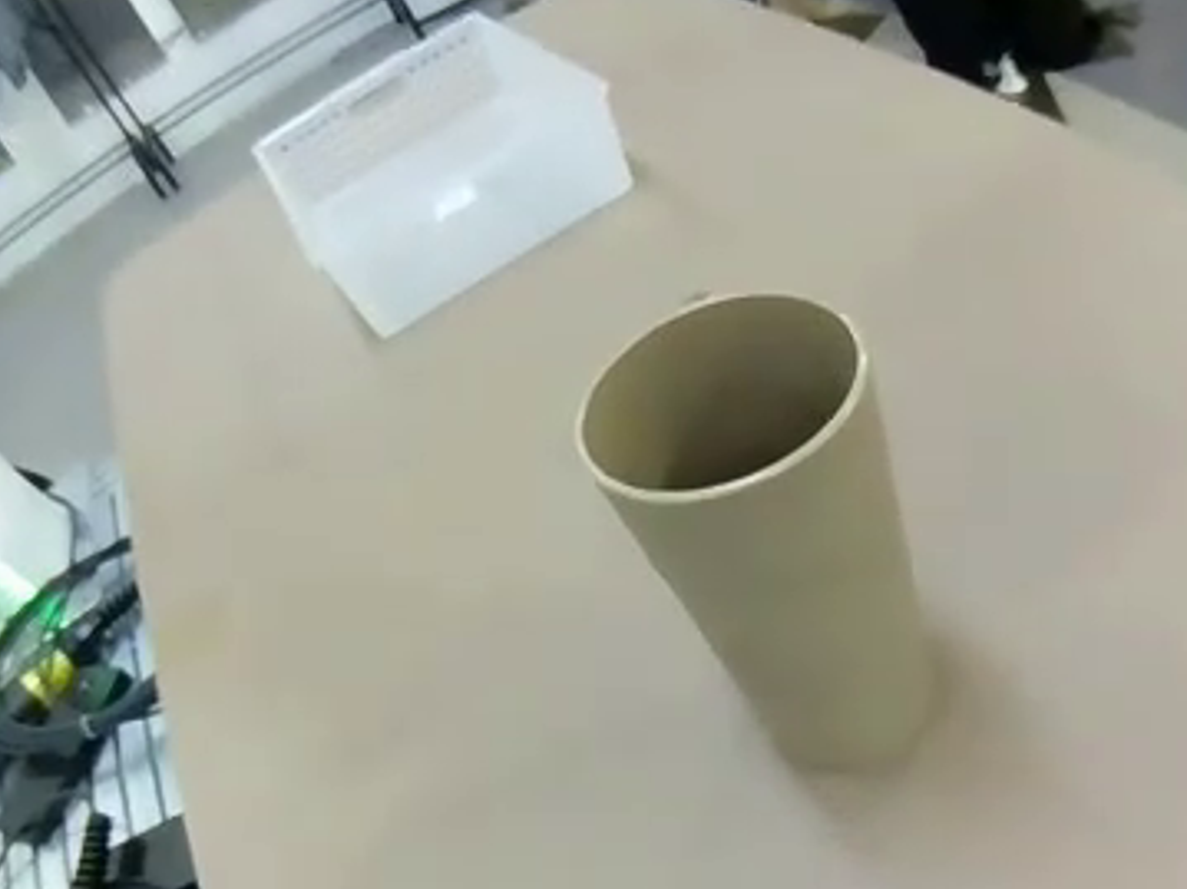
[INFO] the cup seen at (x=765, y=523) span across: 8 cm
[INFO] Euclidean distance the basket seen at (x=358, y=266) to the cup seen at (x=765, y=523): 45 cm
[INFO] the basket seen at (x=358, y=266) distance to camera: 68 cm
